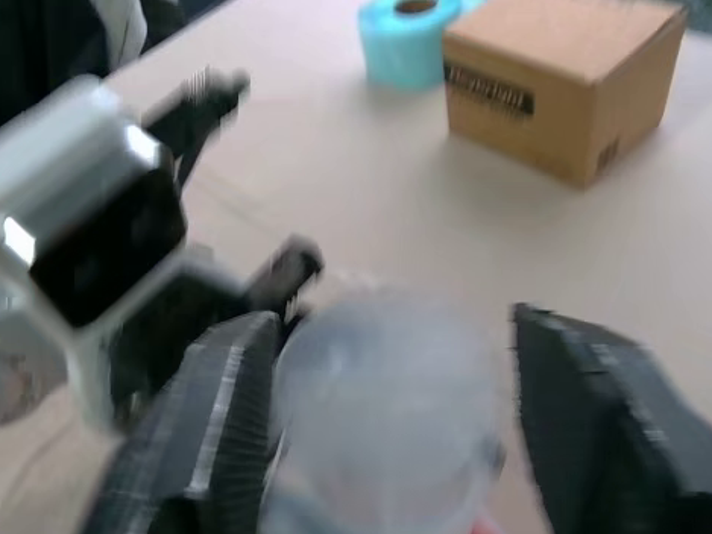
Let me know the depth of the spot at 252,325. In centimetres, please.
9.7

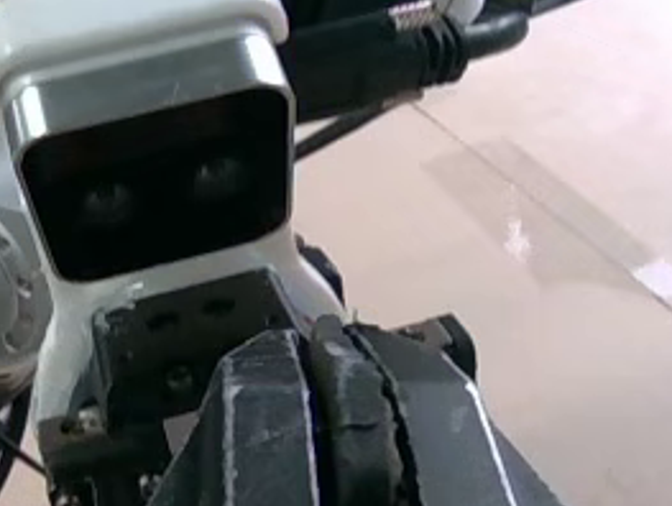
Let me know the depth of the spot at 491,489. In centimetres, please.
6.9

